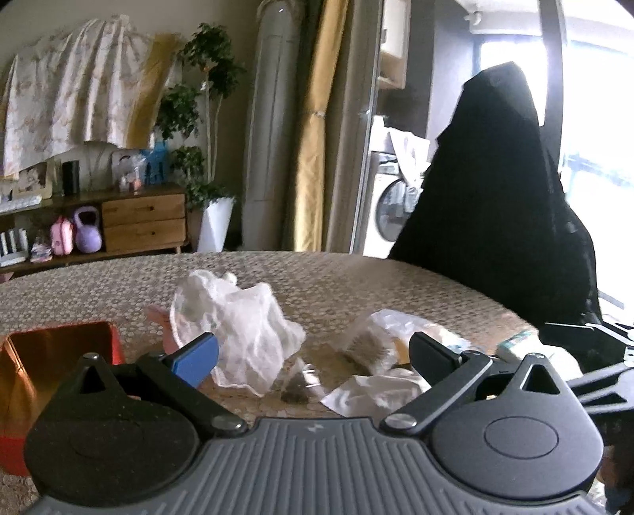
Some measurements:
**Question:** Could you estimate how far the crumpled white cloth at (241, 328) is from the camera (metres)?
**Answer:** 0.324 metres, roughly.

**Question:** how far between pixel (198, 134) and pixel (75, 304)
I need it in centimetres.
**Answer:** It comes to 149.5 centimetres.

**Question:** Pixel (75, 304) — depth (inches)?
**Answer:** That's 16.2 inches.

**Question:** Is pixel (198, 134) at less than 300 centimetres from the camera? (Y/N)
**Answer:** Y

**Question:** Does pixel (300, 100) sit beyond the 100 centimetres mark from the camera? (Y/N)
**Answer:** Y

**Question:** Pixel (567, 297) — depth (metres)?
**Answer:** About 0.628 metres from the camera.

